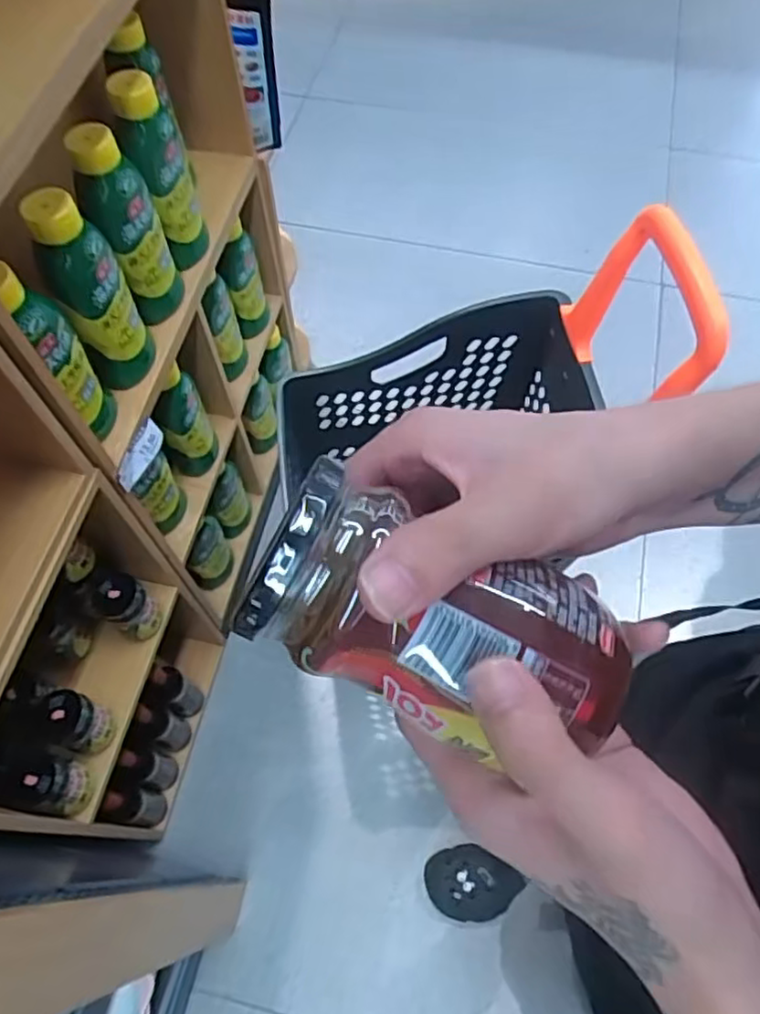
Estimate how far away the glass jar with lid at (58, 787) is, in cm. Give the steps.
Opposite edges: (16, 787), (91, 787)
Real size: about 9.9 cm
Size in pixels = 91 - 16 = 75 px
Focal length: about 670 px
Depth = focal length * real size / size in pixels = 670 * 9.9 / 75 = 88.4 cm
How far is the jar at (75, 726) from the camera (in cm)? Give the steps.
Opposite edges: (36, 704), (112, 740)
Real size: about 11.6 cm
Size in pixels = sqrt((112 - 36)^2 + (740 - 704)^2) = 84 px
Depth = focal length * real size / size in pixels = 670 * 11.6 / 84 = 92.5 cm
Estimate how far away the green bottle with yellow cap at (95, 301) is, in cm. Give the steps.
Opposite edges: (41, 187), (132, 388)
Real size: about 26.4 cm
Size in pixels = sqrt((132 - 41)^2 + (388 - 187)^2) = 221 px
Depth = focal length * real size / size in pixels = 670 * 26.4 / 221 = 80.0 cm
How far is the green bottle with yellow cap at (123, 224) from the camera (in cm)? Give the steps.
Opposite edges: (72, 126), (177, 308)
Real size: about 26.8 cm
Size in pixels = sqrt((177 - 72)^2 + (308 - 126)^2) = 210 px
Depth = focal length * real size / size in pixels = 670 * 26.8 / 210 = 85.5 cm
